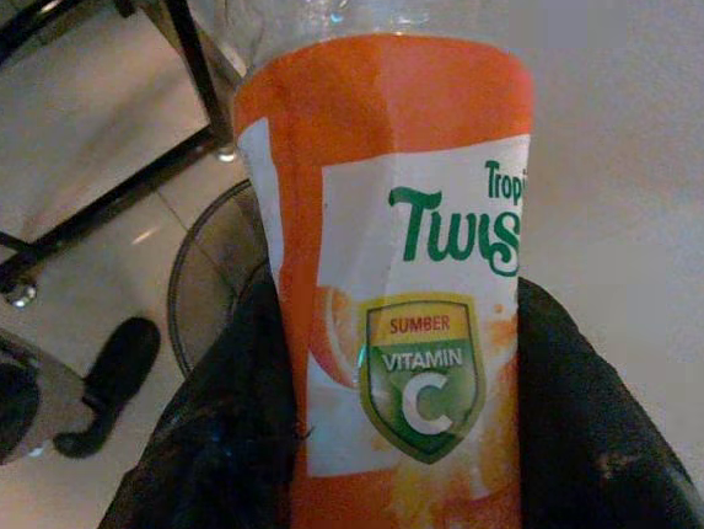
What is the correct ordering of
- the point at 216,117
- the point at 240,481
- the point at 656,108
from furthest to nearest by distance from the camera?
the point at 216,117, the point at 656,108, the point at 240,481

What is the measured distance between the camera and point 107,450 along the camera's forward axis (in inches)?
25.85

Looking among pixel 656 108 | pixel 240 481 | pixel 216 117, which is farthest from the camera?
pixel 216 117

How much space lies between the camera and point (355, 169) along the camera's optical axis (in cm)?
6.7

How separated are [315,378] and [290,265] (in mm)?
17

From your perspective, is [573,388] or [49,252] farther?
[49,252]

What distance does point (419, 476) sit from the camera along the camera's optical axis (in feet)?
0.220

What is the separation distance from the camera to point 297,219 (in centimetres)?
7.2

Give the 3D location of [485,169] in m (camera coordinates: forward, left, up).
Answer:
(0.071, -0.019, 0.013)

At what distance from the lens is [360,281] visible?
0.224ft

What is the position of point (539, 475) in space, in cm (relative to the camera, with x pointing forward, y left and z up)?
(6.7, -2.5, -2.8)

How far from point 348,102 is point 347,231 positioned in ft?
0.056

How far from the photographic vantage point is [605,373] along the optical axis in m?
0.066

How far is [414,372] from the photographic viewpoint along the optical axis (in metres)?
0.067

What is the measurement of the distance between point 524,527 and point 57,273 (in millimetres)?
750

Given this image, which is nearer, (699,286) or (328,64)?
(328,64)

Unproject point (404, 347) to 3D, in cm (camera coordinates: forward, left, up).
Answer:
(6.7, -0.7, -1.1)

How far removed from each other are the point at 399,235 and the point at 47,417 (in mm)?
446

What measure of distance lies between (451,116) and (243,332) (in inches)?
1.63

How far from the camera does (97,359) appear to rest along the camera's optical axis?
65.9cm

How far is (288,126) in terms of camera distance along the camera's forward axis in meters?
0.071

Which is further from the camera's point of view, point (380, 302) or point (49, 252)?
point (49, 252)

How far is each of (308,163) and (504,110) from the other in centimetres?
2.9
